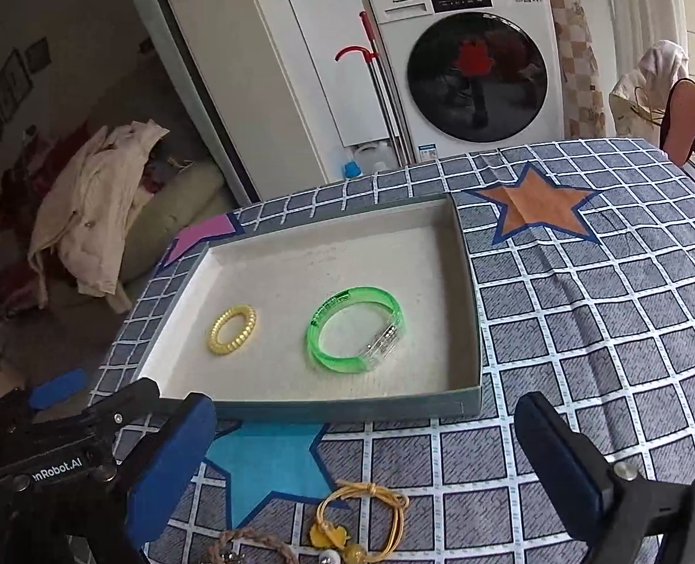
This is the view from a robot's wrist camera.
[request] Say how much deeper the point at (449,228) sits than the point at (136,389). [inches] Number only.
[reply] 6.5
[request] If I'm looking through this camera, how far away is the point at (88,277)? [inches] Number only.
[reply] 35.4
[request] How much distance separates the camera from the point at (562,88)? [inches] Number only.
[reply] 38.7
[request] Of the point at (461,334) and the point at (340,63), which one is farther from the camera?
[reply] point at (340,63)
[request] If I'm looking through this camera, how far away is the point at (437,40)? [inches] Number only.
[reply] 37.1
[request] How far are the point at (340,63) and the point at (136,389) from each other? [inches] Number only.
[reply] 49.4
